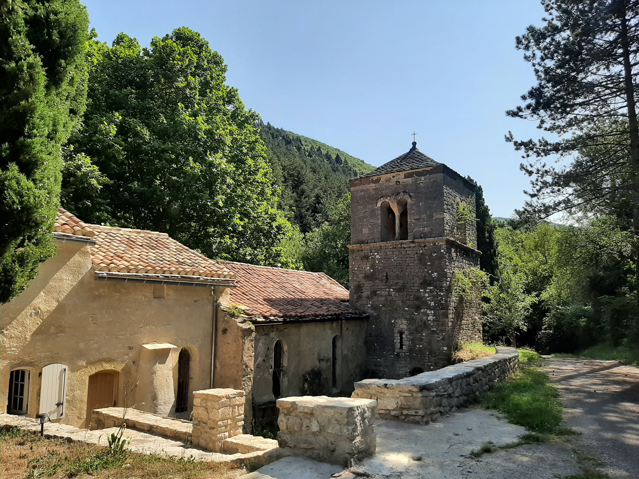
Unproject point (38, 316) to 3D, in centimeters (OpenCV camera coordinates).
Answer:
(-521, 143, 741)

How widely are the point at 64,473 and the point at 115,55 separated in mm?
18318

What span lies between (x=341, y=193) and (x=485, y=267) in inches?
1243

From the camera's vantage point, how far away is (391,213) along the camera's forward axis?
17547mm

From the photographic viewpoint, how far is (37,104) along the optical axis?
5672mm

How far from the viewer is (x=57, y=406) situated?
7551 mm

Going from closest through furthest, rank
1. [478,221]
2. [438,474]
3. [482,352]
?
[438,474] → [482,352] → [478,221]

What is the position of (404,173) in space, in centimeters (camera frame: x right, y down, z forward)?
(357, -277, 1675)

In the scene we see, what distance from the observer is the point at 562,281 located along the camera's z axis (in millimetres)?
24375

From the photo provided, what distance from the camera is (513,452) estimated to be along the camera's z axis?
5.63 meters

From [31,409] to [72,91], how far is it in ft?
18.8

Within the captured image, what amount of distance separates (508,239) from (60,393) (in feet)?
130

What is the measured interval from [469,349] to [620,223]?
715 centimetres

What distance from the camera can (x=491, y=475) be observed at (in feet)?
15.5

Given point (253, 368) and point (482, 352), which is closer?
point (253, 368)

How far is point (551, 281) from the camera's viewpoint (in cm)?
2891

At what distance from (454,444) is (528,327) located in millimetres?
23565

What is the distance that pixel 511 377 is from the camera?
480 inches

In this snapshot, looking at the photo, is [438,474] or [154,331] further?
[154,331]

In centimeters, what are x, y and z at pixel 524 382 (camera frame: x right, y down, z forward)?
(568, 397, 1109)

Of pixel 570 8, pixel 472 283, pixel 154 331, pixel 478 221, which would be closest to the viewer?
pixel 154 331

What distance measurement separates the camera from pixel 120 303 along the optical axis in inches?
344

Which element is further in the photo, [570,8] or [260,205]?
[260,205]
